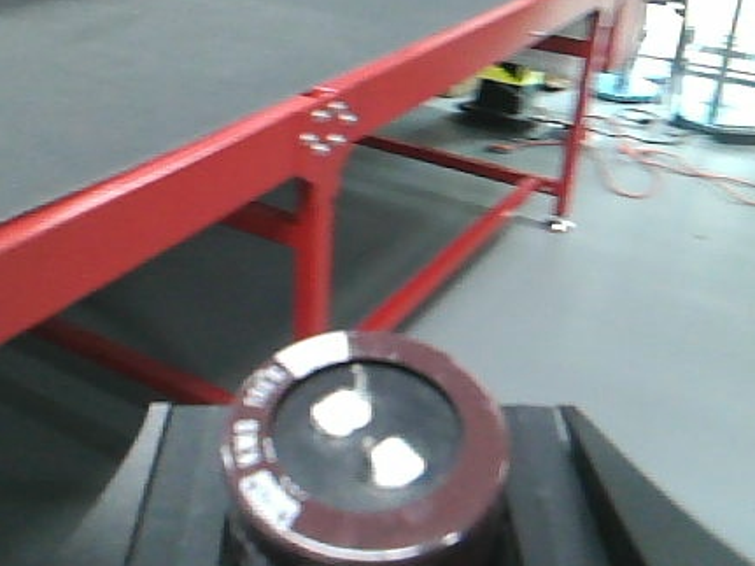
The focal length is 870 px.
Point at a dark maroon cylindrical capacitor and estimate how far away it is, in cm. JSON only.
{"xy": [365, 445], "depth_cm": 9.6}
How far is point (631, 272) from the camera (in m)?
2.440
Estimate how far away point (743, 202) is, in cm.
283.0
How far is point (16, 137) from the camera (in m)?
0.919
